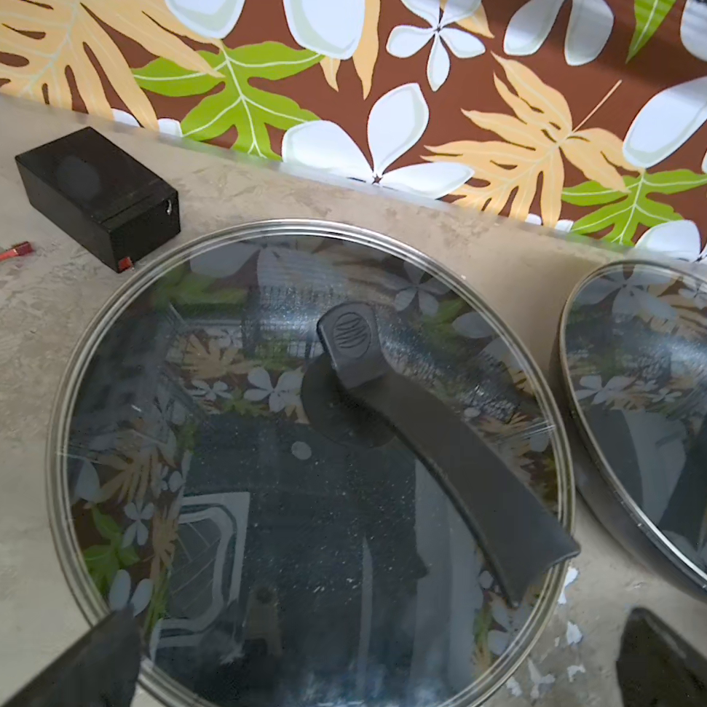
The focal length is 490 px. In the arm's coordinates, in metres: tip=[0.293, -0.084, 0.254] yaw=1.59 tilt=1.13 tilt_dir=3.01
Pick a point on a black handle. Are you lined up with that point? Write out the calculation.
Black handle: at (523, 538)
Going straight down, the gripper lands at: (274, 702)
Gap right in the picture ≈ 0.078 m
Gap up in the picture ≈ 0.047 m
Picture right, in the arm's axes = (cos(yaw), sin(yaw)) = (cos(1.59), sin(1.59)) = (-0.019, 1.000)
Picture up, in the arm's axes = (-sin(yaw), cos(yaw)) = (-1.000, -0.019)
Move = gap right × picture right + gap up × picture up = 0.078 × (-0.019, 1.000) + 0.047 × (-1.000, -0.019) = (-0.048, 0.077) m
Target = tip + move = (0.293, -0.084) + (-0.048, 0.077) = (0.245, -0.007) m
Distance to move = √((-0.048)² + 0.077²) = 0.091 m
Lined up (within 0.02 m)? 0.091 ≥ 0.02, so no
